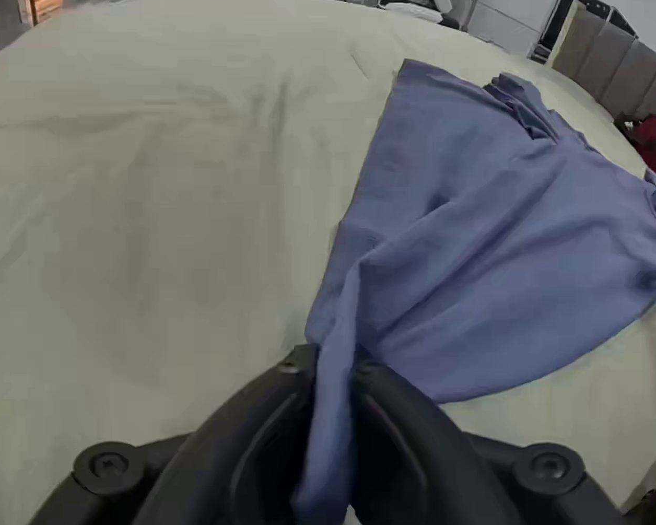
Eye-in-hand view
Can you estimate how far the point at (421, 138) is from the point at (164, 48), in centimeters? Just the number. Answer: 33.5
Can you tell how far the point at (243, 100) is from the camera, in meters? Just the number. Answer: 0.215
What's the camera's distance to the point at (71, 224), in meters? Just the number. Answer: 0.124
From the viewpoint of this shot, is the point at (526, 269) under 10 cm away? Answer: Nope.
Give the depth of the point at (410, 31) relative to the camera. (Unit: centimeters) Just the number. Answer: 52.6
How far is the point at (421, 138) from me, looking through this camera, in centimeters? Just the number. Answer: 23.2
